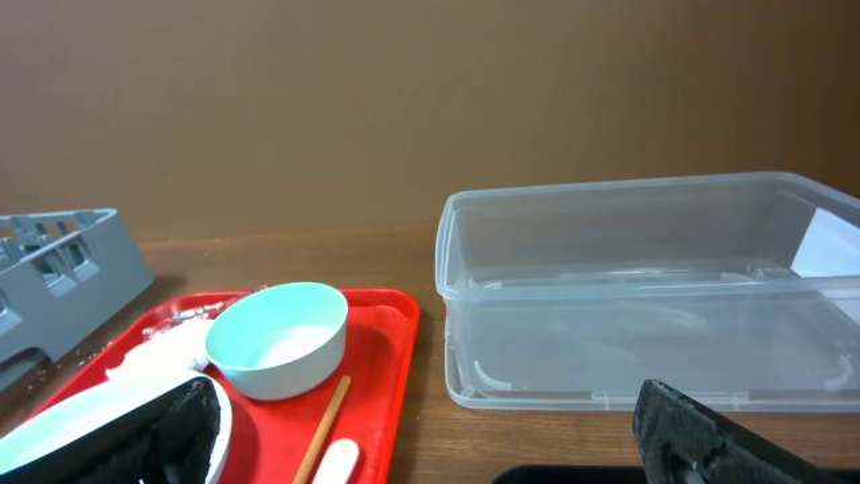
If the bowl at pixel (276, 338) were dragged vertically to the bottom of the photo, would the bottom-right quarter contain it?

no

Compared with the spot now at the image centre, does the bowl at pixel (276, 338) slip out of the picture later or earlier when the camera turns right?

earlier

